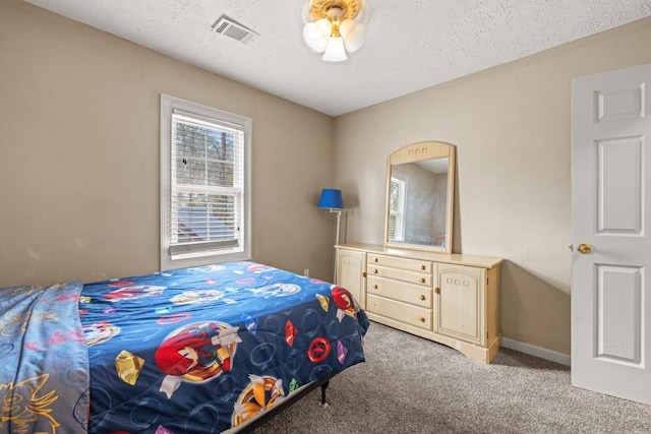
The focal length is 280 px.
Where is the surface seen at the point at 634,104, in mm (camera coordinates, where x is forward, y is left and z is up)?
(1790, -1980, 724)

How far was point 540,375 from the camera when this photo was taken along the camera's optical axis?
209cm

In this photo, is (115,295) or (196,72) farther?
(196,72)

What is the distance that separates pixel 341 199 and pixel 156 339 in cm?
270

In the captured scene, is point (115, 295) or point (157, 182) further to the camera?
point (157, 182)

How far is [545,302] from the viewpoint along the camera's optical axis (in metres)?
2.35

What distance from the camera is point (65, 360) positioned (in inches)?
37.4

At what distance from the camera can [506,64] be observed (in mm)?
2543

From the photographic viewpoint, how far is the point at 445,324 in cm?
252

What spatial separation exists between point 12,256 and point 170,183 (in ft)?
3.62

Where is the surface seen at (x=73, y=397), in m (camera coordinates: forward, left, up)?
(0.87, 0.79, -0.57)

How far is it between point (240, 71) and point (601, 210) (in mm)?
3161

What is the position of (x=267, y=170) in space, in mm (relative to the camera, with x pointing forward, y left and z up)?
(3244, 680, 544)

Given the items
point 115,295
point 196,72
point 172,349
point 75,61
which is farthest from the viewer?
point 196,72

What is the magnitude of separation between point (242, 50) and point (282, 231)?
1906 millimetres

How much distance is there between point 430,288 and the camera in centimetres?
260

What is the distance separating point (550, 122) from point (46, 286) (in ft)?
12.9

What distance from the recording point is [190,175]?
2670mm

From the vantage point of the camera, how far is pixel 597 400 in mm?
1797

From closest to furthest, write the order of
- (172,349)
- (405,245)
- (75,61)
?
(172,349)
(75,61)
(405,245)

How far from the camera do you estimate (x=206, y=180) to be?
2.79 m

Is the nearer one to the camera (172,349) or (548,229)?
(172,349)

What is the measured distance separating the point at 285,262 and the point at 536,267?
8.33ft
